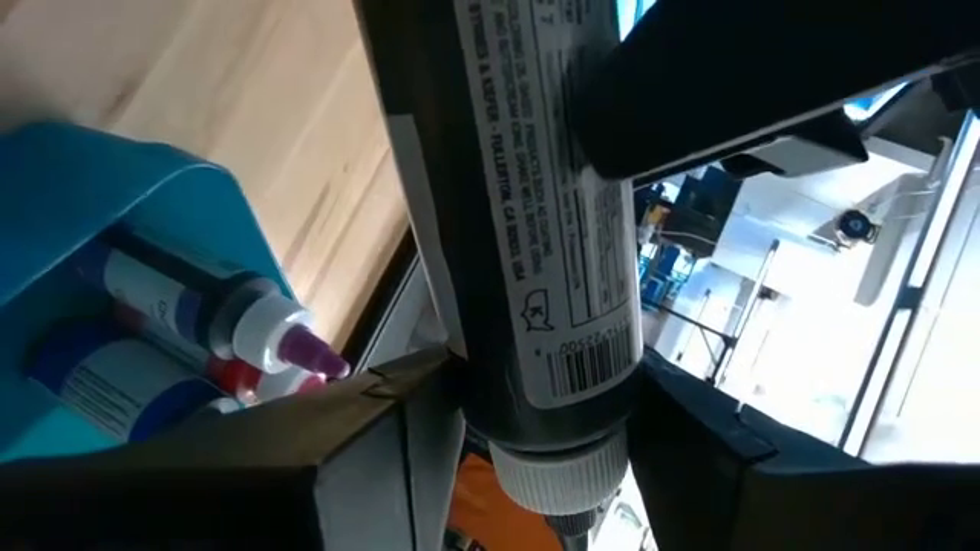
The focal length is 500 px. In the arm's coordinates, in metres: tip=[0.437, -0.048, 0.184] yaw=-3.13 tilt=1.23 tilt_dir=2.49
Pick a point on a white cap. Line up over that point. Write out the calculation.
White cap: at (559, 484)
Going straight down, the gripper lands at: (122, 185)
Error right in the picture ≈ -0.025 m, ignoring height (the point only appears right of the landing spot because of the viewpoint)
Error up in the picture ≈ 0.007 m, ignoring height (the point only appears below the landing spot because of the viewpoint)
Picture right, in the arm's axes = (cos(yaw), sin(yaw)) = (cos(-3.13), sin(-3.13)) = (-1.000, -0.012)
Picture up, in the arm's axes = (-sin(yaw), cos(yaw)) = (0.012, -1.000)
Move = error right · picture right + error up · picture up = -0.025 · (-1.000, -0.012) + 0.007 · (0.012, -1.000) = (0.025, -0.007) m
Target = tip + move = (0.437, -0.048) + (0.025, -0.007) = (0.462, -0.055) m
Length of the move = √(0.025² + (-0.007)²) = 0.026 m
Lined up before the move (within 0.02 m)? 0.026 ≥ 0.02, so no
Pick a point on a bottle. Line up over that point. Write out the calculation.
Bottle: at (216, 303)
Going straight down, the gripper lands at: (122, 185)
Error right in the picture ≈ -0.007 m, ignoring height (the point only appears right of the landing spot because of the viewpoint)
Error up in the picture ≈ -0.044 m
Picture right, in the arm's axes = (cos(yaw), sin(yaw)) = (cos(-3.13), sin(-3.13)) = (-1.000, -0.012)
Picture up, in the arm's axes = (-sin(yaw), cos(yaw)) = (0.012, -1.000)
Move = error right · picture right + error up · picture up = -0.007 · (-1.000, -0.012) + (-0.044) · (0.012, -1.000) = (0.006, 0.044) m
Target = tip + move = (0.437, -0.048) + (0.006, 0.044) = (0.443, -0.004) m
Length of the move = √(0.006² + 0.044²) = 0.044 m
Lined up before the move (within 0.02 m)? 0.044 ≥ 0.02, so no
